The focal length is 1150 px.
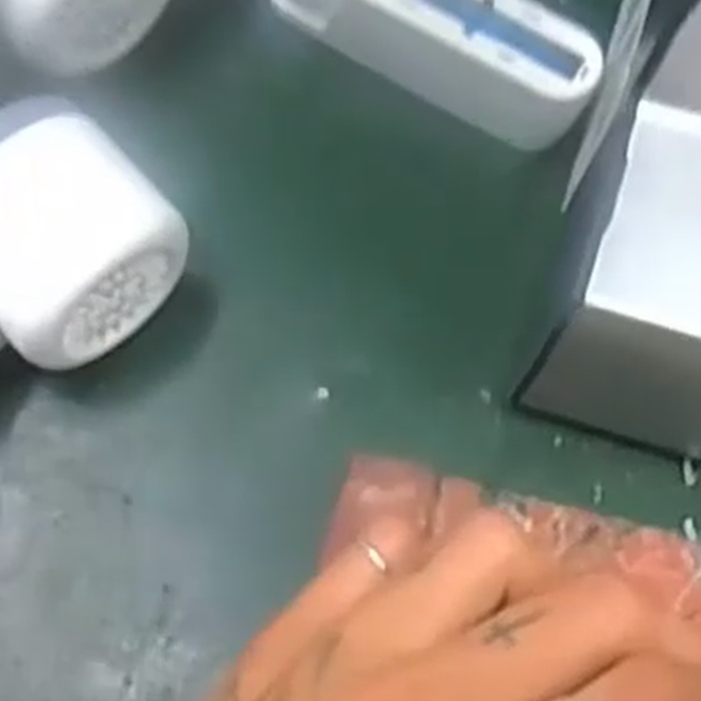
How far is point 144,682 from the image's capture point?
305 mm

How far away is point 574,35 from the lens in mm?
339

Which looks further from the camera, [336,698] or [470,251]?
[470,251]

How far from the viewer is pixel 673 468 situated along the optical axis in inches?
13.26

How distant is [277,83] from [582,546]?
179 mm

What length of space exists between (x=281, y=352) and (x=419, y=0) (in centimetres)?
10.6

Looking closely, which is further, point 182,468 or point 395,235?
point 395,235

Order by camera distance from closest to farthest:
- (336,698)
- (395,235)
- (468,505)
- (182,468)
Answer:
(336,698) → (468,505) → (182,468) → (395,235)

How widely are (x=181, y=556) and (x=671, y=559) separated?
12.9 centimetres

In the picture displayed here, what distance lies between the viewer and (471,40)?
33.5 centimetres

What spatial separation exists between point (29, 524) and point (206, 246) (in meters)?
0.098

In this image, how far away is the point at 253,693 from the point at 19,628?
0.324 ft

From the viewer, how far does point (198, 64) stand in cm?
37.2

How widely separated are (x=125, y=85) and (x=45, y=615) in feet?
0.539

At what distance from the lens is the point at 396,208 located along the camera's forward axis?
0.365 m

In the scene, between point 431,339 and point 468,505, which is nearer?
point 468,505

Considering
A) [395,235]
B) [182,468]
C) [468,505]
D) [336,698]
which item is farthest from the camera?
[395,235]

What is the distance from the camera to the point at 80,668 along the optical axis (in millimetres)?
305

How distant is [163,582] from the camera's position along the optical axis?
317 mm

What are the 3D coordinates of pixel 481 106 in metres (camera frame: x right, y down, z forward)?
(0.037, -0.070, 0.343)

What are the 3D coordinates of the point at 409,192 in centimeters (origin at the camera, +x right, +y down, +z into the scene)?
(1.8, -4.9, 36.7)

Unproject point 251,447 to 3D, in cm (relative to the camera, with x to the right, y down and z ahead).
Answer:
(-2.8, 2.8, 32.9)

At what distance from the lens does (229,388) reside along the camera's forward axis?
33.5cm
